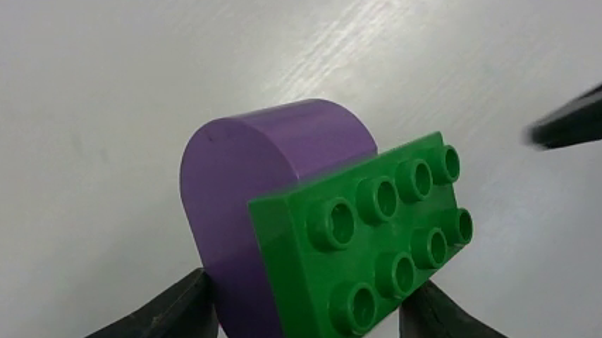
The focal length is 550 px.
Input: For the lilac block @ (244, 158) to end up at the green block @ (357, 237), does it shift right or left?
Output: Right.
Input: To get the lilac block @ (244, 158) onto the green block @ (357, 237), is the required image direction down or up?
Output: Down.
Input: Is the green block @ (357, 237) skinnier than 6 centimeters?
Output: Yep.
